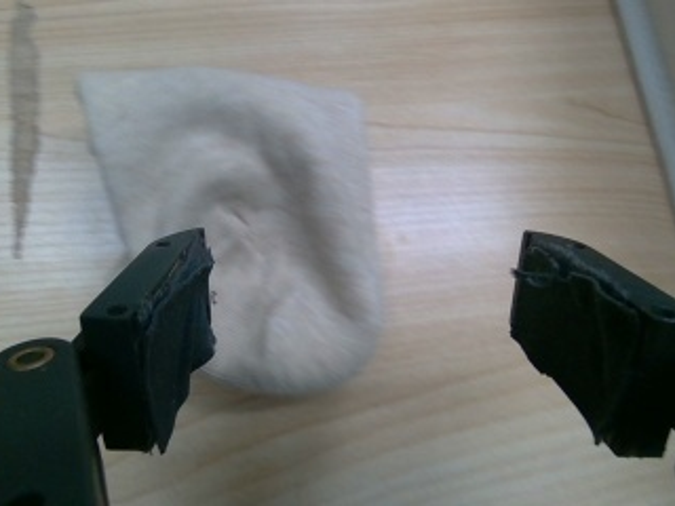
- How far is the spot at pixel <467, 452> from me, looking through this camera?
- approximately 0.156 meters
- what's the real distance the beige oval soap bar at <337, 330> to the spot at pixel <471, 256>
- no beige oval soap bar visible
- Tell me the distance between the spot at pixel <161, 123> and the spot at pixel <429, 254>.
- approximately 0.103 meters
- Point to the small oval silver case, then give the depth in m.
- not in this picture
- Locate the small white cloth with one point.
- <237, 222>
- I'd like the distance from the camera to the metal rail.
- approximately 0.192 meters
